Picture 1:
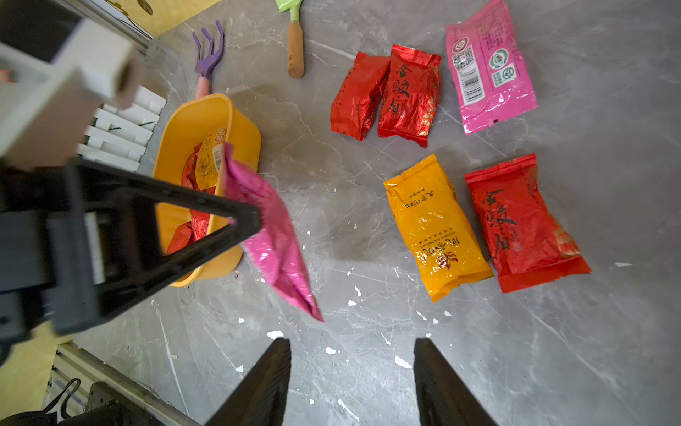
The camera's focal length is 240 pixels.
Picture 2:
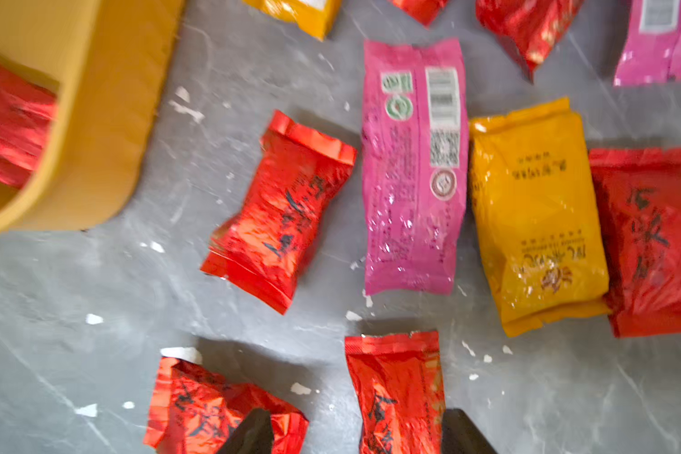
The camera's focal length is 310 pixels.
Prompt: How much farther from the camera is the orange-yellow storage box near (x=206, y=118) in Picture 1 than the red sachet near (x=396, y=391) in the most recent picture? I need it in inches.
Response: 8.5

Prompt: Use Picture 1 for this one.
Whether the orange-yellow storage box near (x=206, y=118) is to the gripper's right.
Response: no

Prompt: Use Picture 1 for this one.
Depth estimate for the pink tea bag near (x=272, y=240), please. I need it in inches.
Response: 6.6

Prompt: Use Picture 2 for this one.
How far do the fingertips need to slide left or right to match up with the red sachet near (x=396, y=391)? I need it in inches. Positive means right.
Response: 0.9

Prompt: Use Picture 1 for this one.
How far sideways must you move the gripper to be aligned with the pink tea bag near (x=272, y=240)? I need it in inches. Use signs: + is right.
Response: -2.1

